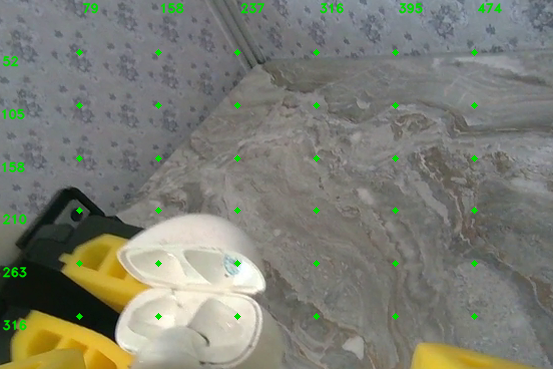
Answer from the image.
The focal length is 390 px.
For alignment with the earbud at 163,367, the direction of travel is left.
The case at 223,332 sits 4 in from the camera.
